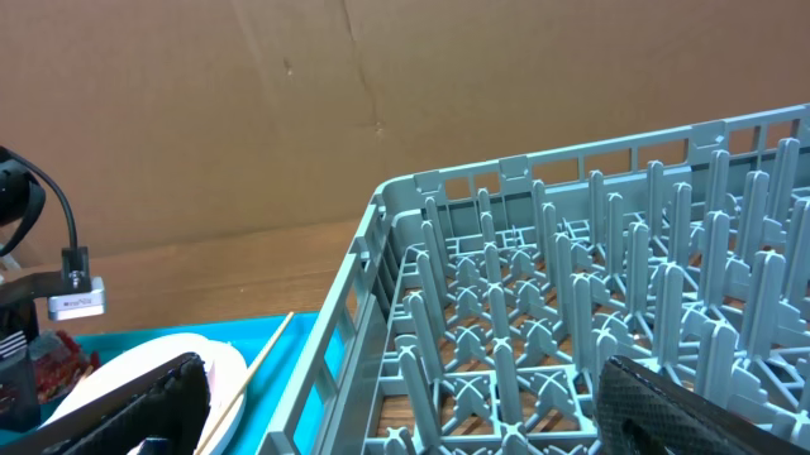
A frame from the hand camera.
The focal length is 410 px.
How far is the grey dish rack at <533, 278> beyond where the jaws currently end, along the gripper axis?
~23.8 cm
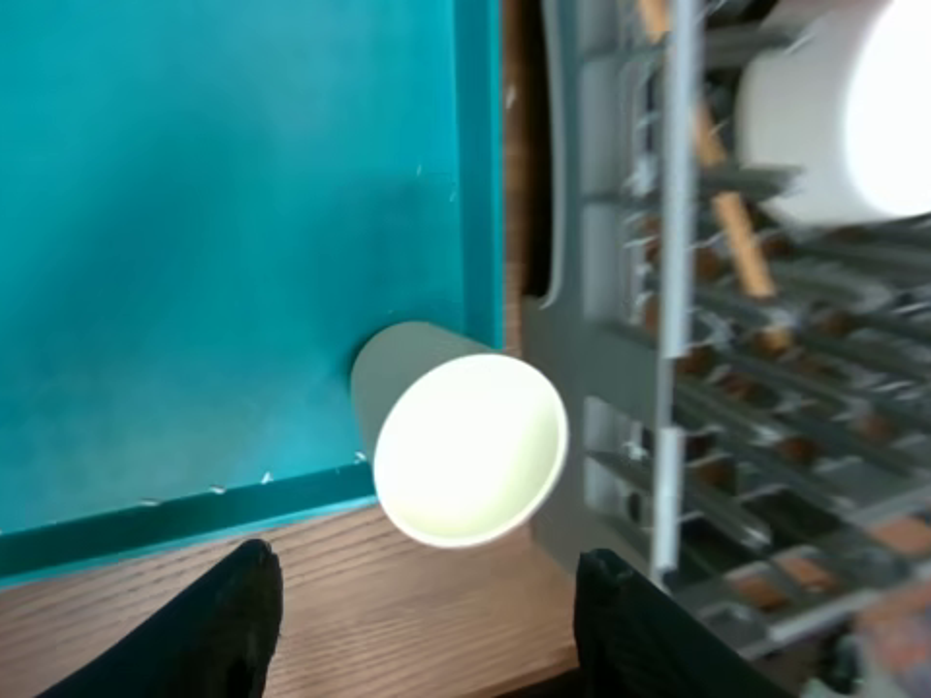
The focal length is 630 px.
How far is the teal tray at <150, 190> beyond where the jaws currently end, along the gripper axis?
~17.8 cm
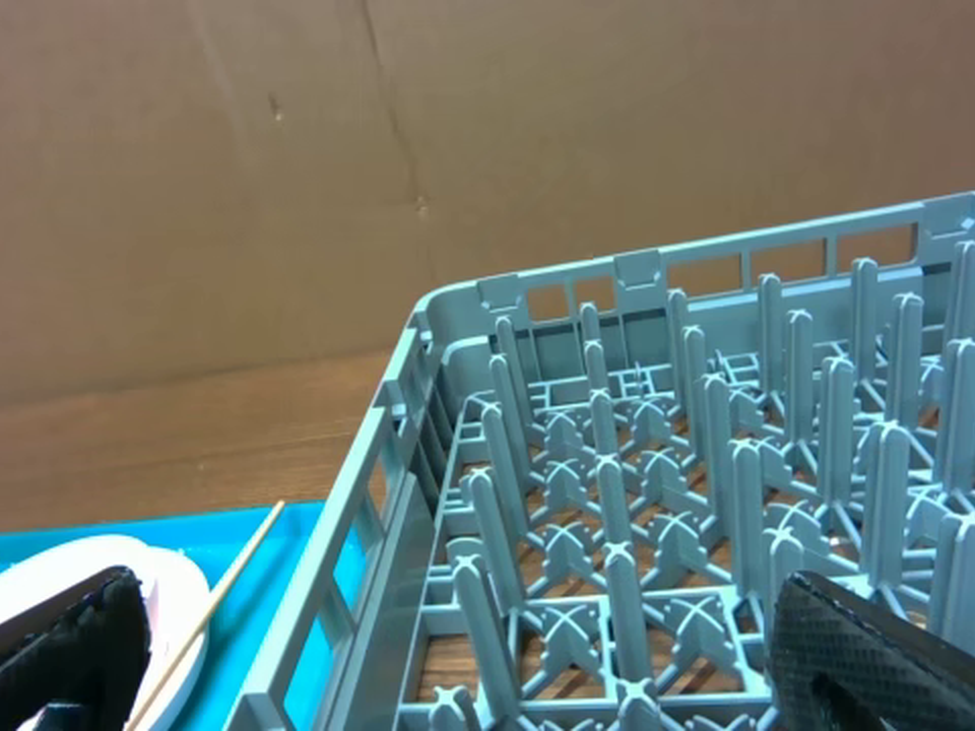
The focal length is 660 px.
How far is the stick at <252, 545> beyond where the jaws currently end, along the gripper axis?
~22.4 cm
